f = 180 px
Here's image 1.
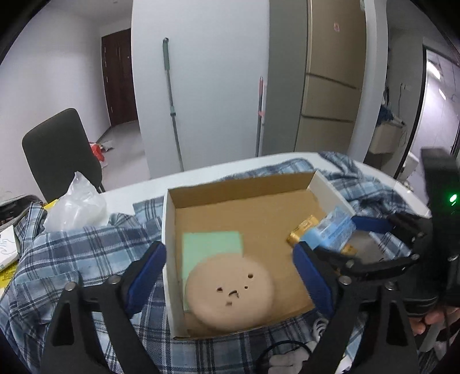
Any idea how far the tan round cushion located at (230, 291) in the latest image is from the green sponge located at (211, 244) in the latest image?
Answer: Measured point to point, the tan round cushion located at (230, 291) in the latest image and the green sponge located at (211, 244) in the latest image are 6.4 centimetres apart.
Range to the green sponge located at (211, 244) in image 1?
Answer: In camera coordinates, the green sponge located at (211, 244) in image 1 has a depth of 20.0 centimetres.
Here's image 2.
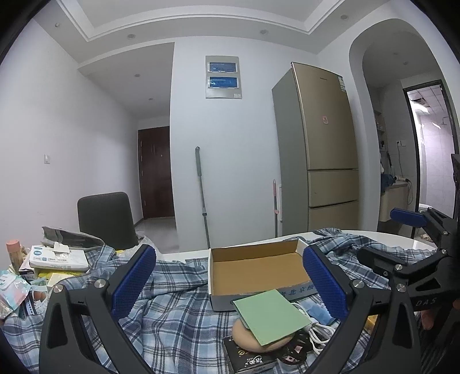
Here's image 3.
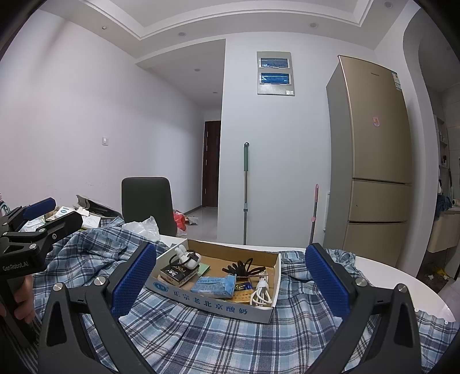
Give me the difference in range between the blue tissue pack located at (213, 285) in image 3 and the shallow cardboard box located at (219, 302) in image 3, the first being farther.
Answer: Taking the shallow cardboard box located at (219, 302) in image 3 as the reference, the blue tissue pack located at (213, 285) in image 3 is farther away by 3.7 centimetres.
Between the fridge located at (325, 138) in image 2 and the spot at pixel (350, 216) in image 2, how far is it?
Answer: The spot at pixel (350, 216) in image 2 and the fridge located at (325, 138) in image 2 are 64.6 centimetres apart.
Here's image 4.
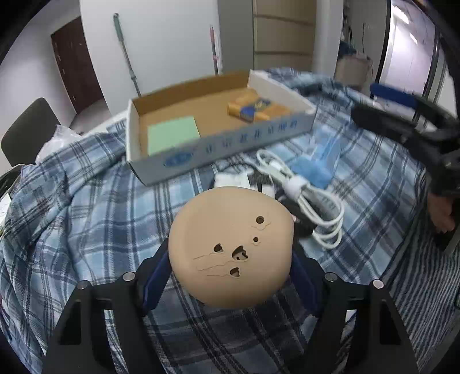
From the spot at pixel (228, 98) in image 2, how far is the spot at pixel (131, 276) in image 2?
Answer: Measured point to point, the spot at pixel (228, 98) in image 2 and the spot at pixel (131, 276) in image 2 are 161.5 centimetres apart.
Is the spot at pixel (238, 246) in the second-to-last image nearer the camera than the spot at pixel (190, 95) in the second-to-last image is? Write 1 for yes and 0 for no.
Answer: 1
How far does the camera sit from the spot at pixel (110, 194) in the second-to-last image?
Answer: Looking through the camera, the spot at pixel (110, 194) in the second-to-last image is about 169.6 centimetres away.
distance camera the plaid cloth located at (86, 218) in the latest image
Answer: From the lens, the plaid cloth located at (86, 218) in the latest image is about 15.7 centimetres away.
